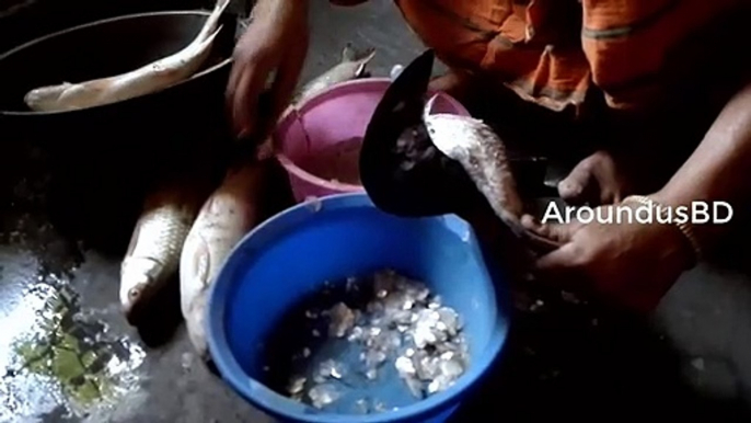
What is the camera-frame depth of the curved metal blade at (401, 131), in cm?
116.8
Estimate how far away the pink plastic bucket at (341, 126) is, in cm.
149.1
